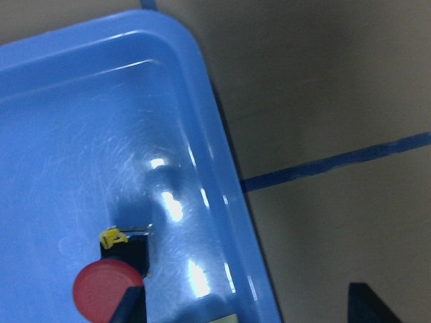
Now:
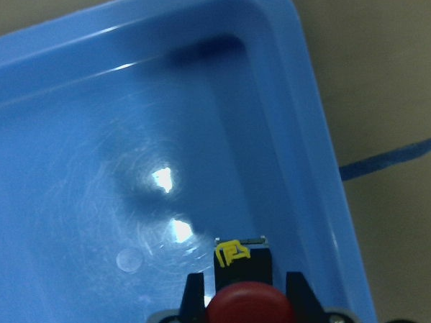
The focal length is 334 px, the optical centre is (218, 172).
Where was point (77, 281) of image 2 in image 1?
[24, 262]
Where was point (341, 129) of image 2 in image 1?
[255, 144]
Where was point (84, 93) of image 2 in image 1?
[30, 105]
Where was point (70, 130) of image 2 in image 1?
[19, 135]
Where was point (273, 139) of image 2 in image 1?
[194, 151]
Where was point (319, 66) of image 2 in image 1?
[236, 89]
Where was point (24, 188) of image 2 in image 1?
out of view
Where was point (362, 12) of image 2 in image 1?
[276, 43]
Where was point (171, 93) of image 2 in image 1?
[105, 107]
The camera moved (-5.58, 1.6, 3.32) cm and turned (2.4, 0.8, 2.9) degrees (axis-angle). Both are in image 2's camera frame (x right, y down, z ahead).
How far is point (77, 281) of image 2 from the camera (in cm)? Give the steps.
Same point in image 1: (24, 262)
Lens distortion: small
Corrected for the turn = (24, 262) rotated by (-2.4, -0.8, -2.9) degrees = (20, 288)
Disparity in x = 20 − 77 = -57 px
Pixels from centre = 20 − 218 = -198 px
Depth = (focal length × move right − pixels from centre × move ahead) ÷ disparity = (334 × (-5.58) − (-198) × 3.32) ÷ (-57) = (-1863.72 − (-657.36)) ÷ (-57) = -1206.36 ÷ (-57) = 21.2 cm
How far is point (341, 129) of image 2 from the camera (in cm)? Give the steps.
Same point in image 1: (255, 144)
Lens distortion: small
Corrected for the turn = (255, 144) rotated by (-2.4, -0.8, -2.9) degrees = (249, 156)
Disparity in x = 249 − 341 = -92 px
Pixels from centre = 249 − 218 = 31 px
Depth = (focal length × move right − pixels from centre × move ahead) ÷ disparity = (334 × (-5.58) − 31 × 3.32) ÷ (-92) = (-1863.72 − 102.92) ÷ (-92) = -1966.64 ÷ (-92) = 21.4 cm
